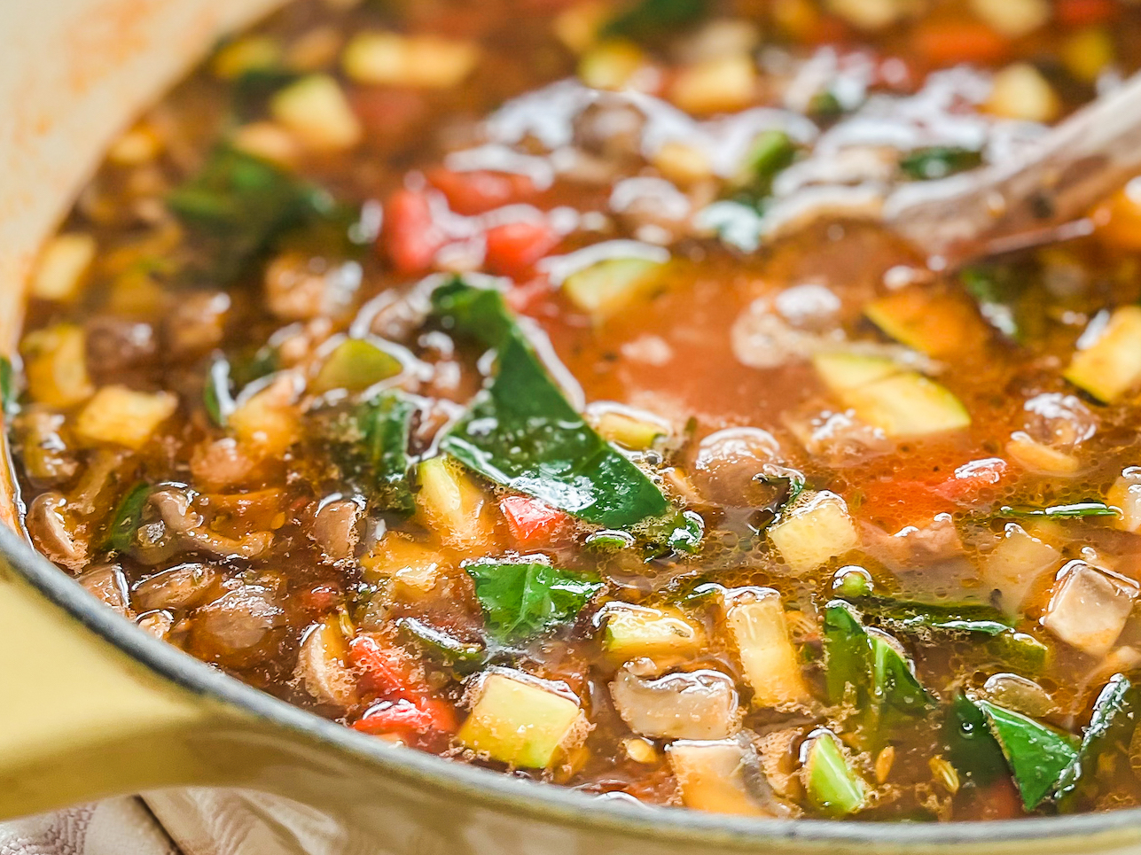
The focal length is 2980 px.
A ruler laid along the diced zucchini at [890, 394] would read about 2.4 cm.
